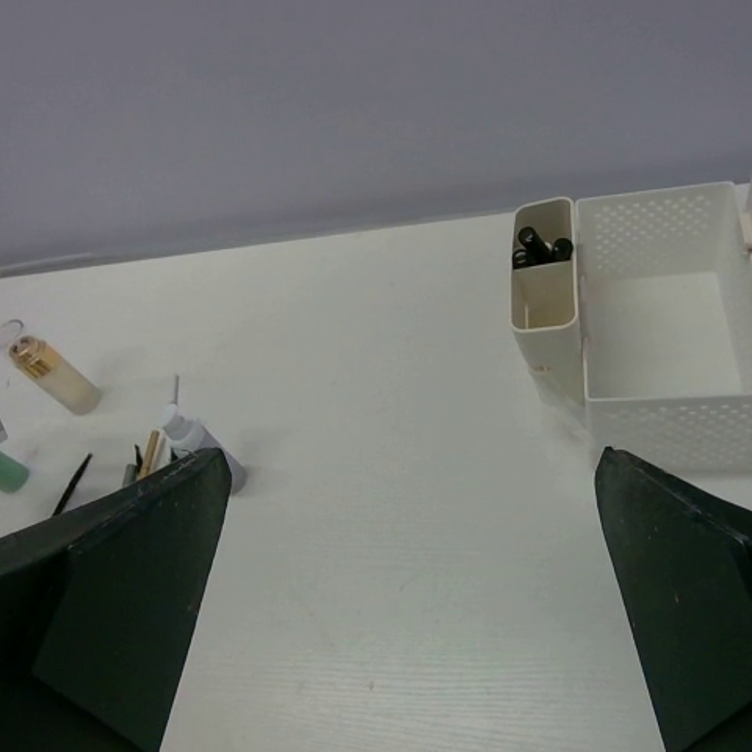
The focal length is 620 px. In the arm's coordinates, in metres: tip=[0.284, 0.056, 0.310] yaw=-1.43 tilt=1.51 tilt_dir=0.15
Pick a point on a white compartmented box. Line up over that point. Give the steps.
White compartmented box: at (652, 336)
Going straight down, the gripper lands at: (538, 693)
Error right in the picture ≈ 0.129 m
Error up in the picture ≈ 0.269 m
Picture right, in the arm's axes = (cos(yaw), sin(yaw)) = (cos(-1.43), sin(-1.43)) = (0.140, -0.990)
Picture up, in the arm's axes = (-sin(yaw), cos(yaw)) = (0.990, 0.140)
Move = error right · picture right + error up · picture up = 0.129 · (0.140, -0.990) + 0.269 · (0.990, 0.140) = (0.284, -0.090) m
Target = tip + move = (0.284, 0.056) + (0.284, -0.090) = (0.568, -0.034) m
Distance to move = √(0.284² + (-0.090)²) = 0.298 m
Lined up before moving (within 0.02 m)? 0.298 ≥ 0.02, so no
